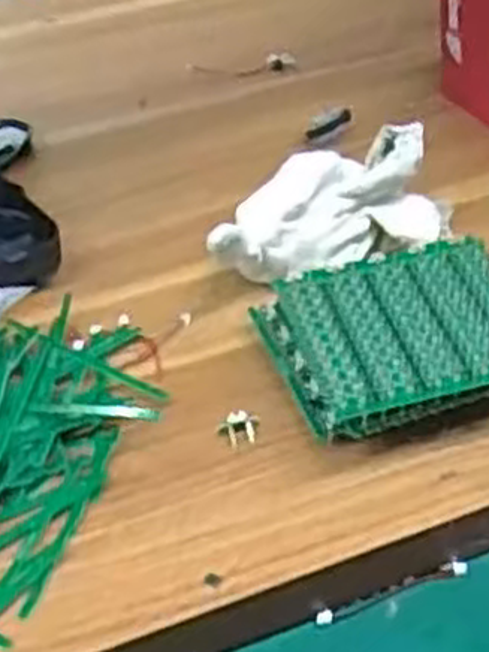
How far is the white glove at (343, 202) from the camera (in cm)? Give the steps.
Edges: (206, 236), (419, 170)
True size ≈ 10.1 cm
Apparent size = √((419 - 206)² + (236 - 170)²) = 223 px
Focal length ≈ 1120 px
Distance = focal length × true size / apparent size = 1120 × 10.1 / 223 = 50.7 cm
